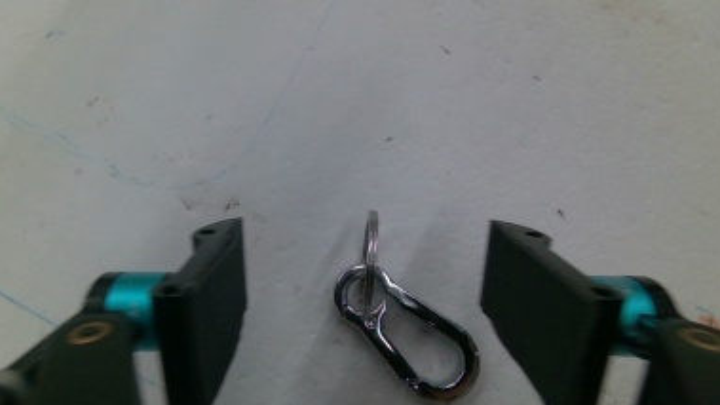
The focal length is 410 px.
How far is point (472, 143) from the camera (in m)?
0.135
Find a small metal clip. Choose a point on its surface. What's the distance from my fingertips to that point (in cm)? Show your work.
Where the fingertips would meet: at (360, 255), depth ~ 11.4 cm
Small metal clip: at (365, 318), depth ~ 12.5 cm
Forward = object depth - fingertip depth = 12.5 - 11.4 = 1.1 cm
Right of the fingertips ~ 0.3 cm
Down from the fingertips ~ 2.0 cm
Straight-line distance = sqrt(forward**2 + right**2 + down**2) = sqrt(1.1**2 + 0.3**2 + 2.0**2) = 2.3 cm
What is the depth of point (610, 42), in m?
0.140
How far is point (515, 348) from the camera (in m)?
0.087
